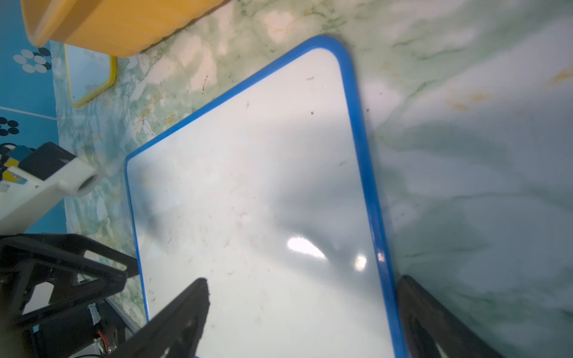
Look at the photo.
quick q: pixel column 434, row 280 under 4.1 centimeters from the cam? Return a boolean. False
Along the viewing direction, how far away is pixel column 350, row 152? 10.5 centimeters
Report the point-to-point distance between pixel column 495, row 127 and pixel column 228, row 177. 14.8 centimeters
